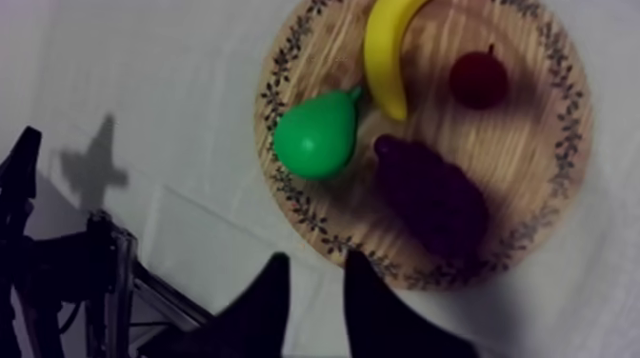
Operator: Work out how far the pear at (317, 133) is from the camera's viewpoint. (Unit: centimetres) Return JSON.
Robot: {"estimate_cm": 29.1}
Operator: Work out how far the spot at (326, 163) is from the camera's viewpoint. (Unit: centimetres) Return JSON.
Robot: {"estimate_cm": 29.7}
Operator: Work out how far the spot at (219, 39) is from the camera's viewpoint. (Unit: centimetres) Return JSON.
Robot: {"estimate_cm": 39.0}
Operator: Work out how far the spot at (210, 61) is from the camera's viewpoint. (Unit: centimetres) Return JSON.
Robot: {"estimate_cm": 39.6}
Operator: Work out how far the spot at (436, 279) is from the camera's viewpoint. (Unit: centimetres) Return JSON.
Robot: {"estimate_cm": 30.7}
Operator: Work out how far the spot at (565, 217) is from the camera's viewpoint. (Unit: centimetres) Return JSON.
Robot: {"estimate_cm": 27.3}
